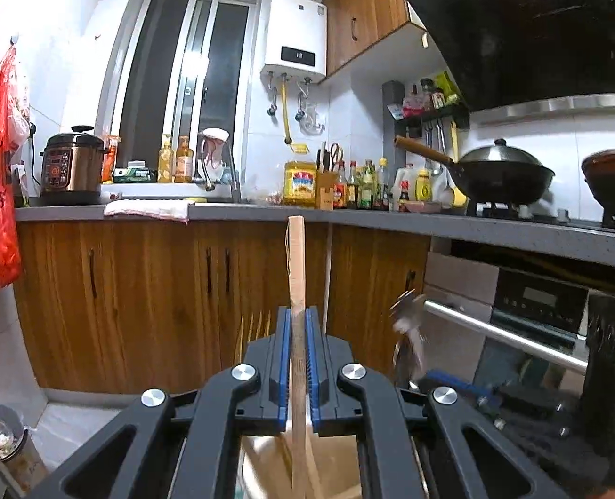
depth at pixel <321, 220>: 1.014 metres
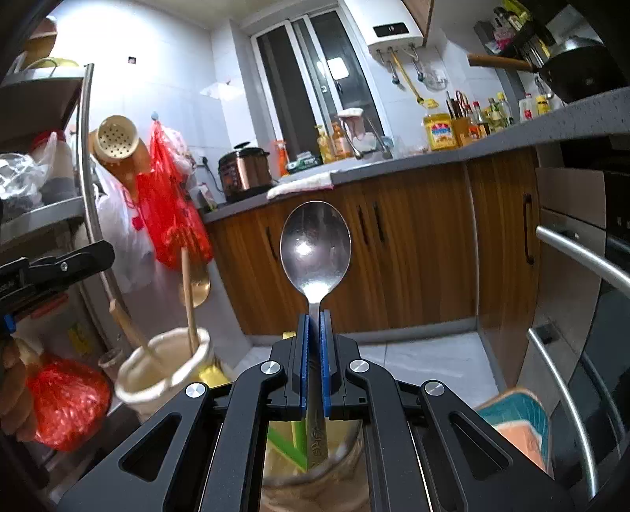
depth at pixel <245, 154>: 1.093 metres
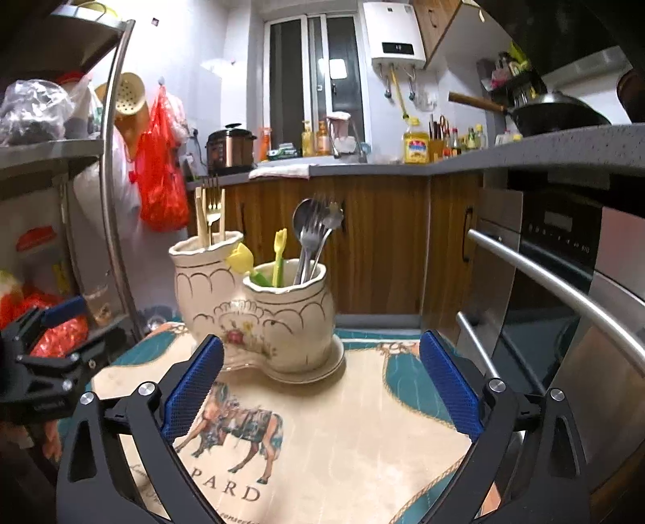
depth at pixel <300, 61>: 1.402 metres
